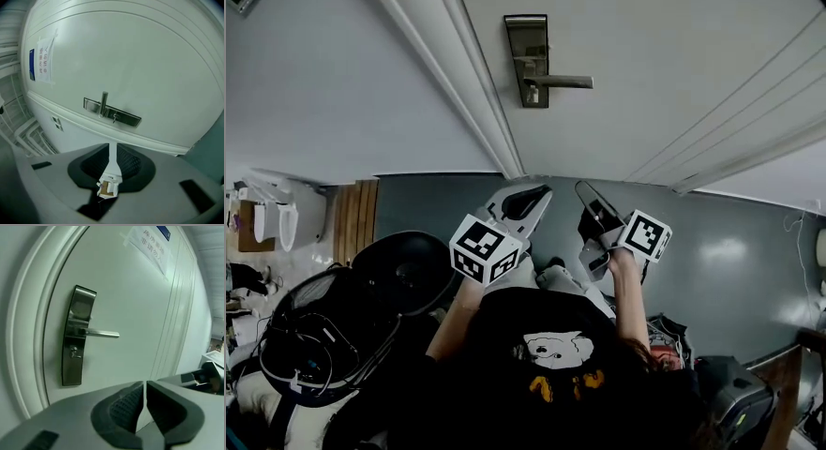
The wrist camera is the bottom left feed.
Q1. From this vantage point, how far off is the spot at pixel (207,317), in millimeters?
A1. 1308 millimeters.

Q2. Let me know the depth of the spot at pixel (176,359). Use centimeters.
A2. The depth is 70.7 centimeters.

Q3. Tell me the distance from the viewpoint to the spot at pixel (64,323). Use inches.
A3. 11.2 inches or so.

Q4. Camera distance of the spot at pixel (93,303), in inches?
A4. Depth: 11.7 inches.

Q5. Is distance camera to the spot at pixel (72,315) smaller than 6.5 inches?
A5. no

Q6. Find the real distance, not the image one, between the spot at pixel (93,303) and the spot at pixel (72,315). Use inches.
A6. It comes to 2.9 inches.

